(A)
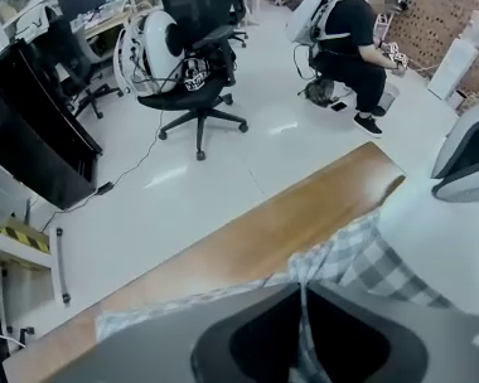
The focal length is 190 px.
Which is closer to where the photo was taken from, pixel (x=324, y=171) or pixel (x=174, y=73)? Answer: Pixel (x=324, y=171).
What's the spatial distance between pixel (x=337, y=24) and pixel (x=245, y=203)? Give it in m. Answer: 1.222 meters.
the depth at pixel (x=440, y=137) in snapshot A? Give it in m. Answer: 1.127 meters.
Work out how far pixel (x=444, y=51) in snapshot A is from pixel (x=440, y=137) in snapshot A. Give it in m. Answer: 1.732 meters.
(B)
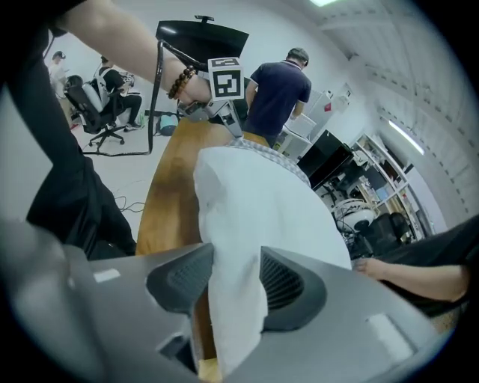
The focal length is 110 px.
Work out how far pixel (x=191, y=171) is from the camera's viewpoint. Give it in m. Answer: 0.395 meters.
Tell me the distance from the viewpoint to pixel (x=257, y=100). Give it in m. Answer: 0.818 meters.
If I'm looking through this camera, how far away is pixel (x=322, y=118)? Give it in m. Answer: 1.531 meters.
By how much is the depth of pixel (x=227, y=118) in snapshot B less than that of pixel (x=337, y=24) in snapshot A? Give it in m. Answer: 0.562 meters.
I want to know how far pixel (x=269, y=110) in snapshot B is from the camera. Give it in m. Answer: 0.821 meters.
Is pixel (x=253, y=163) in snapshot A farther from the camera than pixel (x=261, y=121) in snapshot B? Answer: Yes.
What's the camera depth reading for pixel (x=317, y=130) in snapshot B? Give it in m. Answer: 1.722 meters.
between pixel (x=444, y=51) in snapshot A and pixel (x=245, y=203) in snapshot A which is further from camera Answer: Pixel (x=444, y=51) in snapshot A.
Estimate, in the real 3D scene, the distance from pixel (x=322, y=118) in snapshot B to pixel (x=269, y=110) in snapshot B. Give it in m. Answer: 1.468 meters.
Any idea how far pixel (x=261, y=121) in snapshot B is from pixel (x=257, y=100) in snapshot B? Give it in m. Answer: 0.177 meters.
